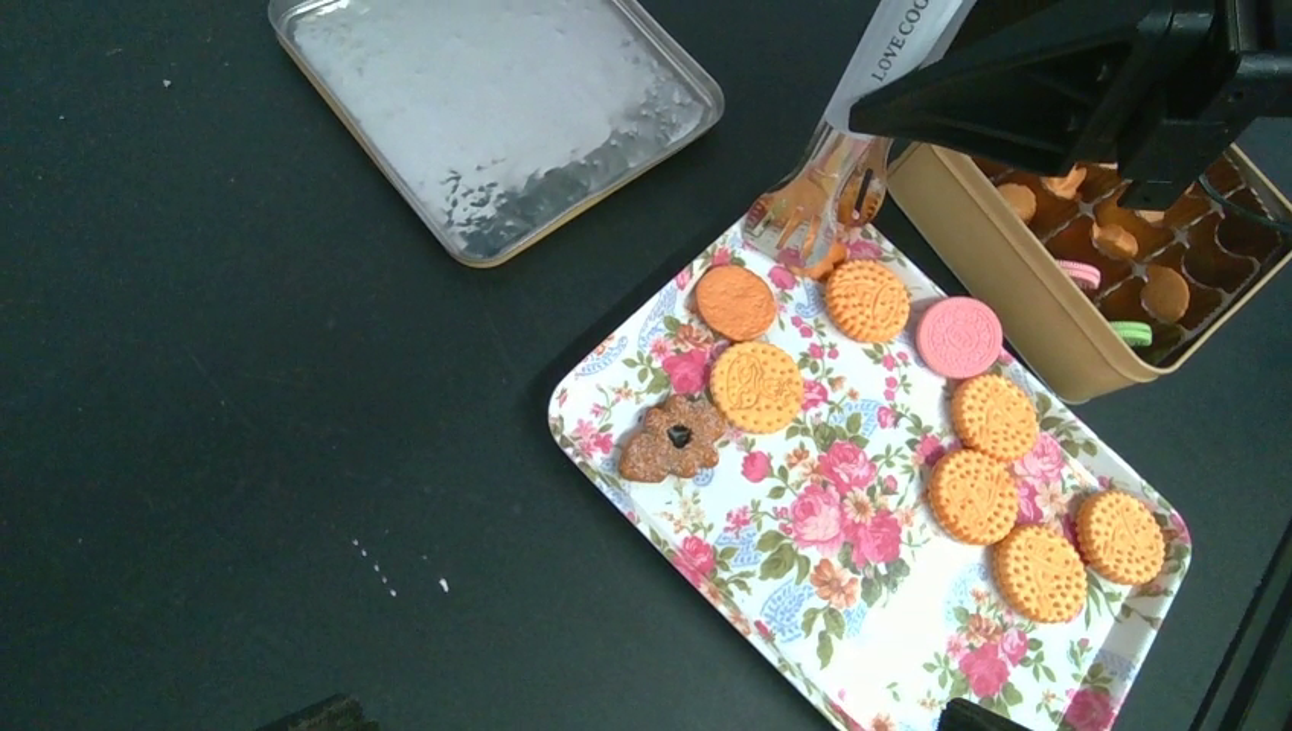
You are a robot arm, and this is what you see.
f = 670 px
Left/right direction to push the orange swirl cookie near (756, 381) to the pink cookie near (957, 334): right.
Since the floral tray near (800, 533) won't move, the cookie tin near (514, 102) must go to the right in the image to meet it.
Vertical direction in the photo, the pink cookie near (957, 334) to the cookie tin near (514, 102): up.
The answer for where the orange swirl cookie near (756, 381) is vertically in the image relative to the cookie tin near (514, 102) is down.
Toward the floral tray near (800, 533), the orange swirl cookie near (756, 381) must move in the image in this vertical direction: down.
